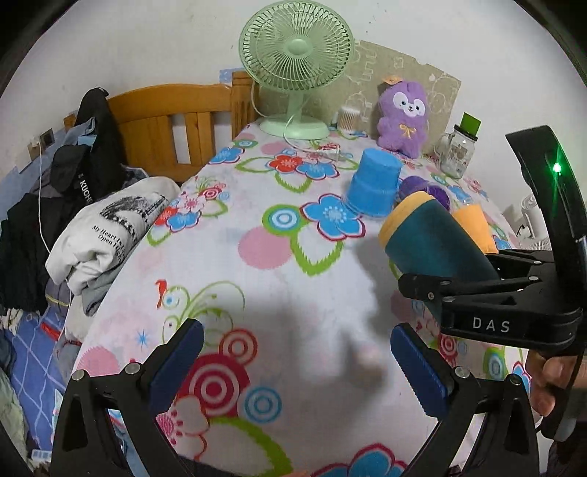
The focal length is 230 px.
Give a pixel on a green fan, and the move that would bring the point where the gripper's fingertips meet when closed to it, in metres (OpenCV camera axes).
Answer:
(297, 62), offset (0.003, -0.387, 0.168)

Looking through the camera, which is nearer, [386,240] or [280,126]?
[386,240]

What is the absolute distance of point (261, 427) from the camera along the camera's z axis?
0.124 meters

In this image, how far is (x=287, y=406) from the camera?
0.137 m

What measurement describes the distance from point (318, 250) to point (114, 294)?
0.223 m

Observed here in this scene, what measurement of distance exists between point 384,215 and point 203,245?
0.228 m

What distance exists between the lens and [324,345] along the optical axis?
0.173 m

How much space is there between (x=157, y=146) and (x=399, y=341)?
868 millimetres

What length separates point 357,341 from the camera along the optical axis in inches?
6.99

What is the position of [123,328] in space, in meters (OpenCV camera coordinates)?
(-0.154, 0.065, 0.152)

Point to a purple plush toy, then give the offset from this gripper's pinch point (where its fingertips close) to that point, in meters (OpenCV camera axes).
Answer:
[402, 117], offset (0.265, -0.378, 0.306)

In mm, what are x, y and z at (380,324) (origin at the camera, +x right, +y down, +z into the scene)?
(77, 62, 189)

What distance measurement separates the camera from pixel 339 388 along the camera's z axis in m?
0.149

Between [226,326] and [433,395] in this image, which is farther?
[226,326]

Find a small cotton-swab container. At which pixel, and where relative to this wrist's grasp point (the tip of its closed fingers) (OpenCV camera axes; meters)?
(348,117), offset (0.140, -0.401, 0.375)

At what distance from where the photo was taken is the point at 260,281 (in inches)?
8.12

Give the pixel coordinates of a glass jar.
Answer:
(456, 150)

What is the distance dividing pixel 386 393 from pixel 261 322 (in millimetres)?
121

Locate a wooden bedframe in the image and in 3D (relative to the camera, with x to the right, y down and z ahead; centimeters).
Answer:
(192,134), at (-33.0, -38.9, 59.5)

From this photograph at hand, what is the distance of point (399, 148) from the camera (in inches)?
19.52

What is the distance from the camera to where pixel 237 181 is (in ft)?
1.032

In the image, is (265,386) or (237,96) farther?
(237,96)
